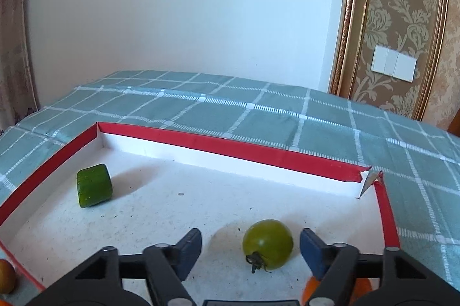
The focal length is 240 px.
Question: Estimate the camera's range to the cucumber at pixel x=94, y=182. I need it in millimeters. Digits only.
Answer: 172

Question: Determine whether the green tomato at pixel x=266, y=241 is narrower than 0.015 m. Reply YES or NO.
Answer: NO

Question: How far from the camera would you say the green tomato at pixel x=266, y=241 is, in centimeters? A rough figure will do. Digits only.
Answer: 15

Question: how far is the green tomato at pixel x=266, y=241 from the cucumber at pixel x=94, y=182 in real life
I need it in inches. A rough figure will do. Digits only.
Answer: 6

